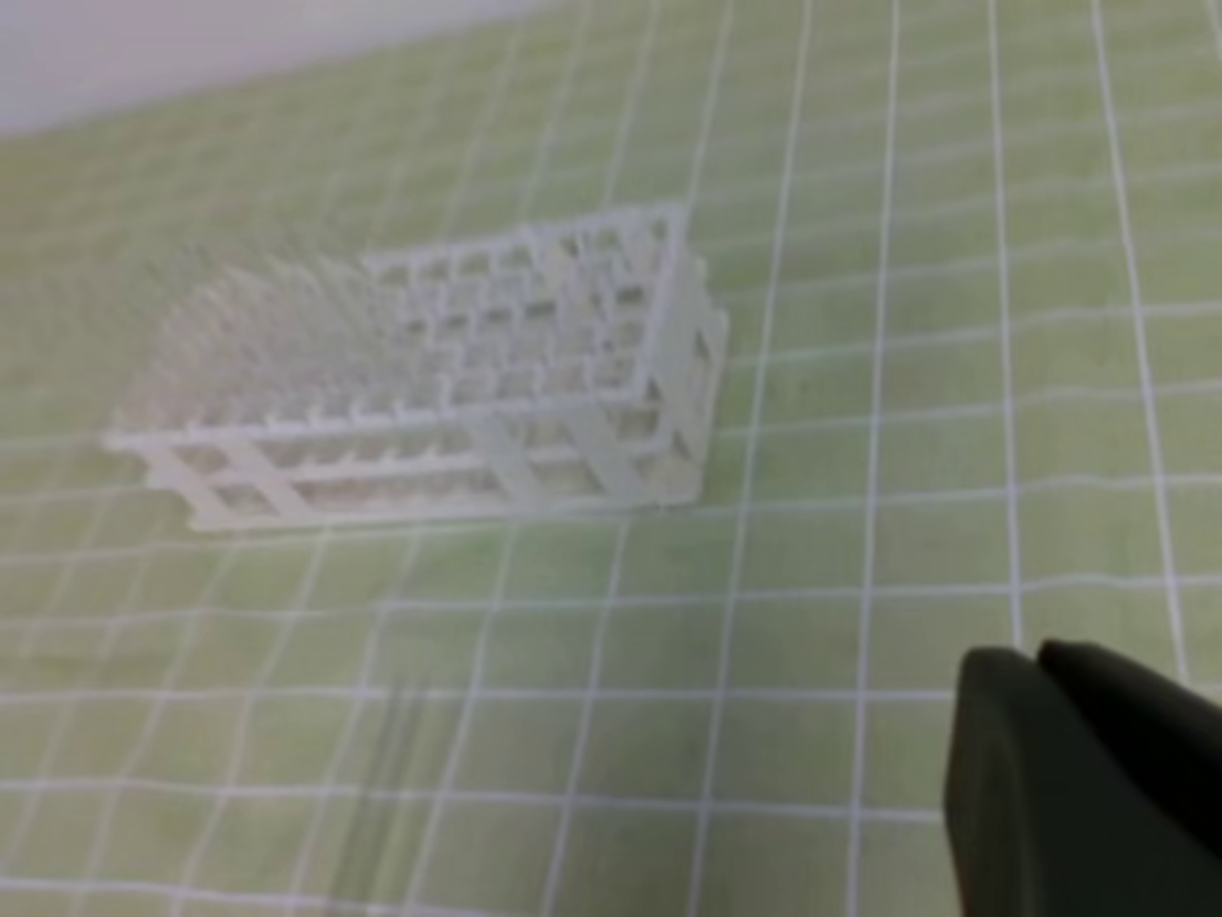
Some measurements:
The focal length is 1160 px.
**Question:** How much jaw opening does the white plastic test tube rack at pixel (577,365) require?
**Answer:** 11.6 cm

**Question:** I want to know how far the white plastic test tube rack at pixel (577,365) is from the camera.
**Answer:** 41.7 cm

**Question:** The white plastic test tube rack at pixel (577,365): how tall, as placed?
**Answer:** 6.9 cm

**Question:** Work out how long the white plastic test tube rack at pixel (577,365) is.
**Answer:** 26.0 cm

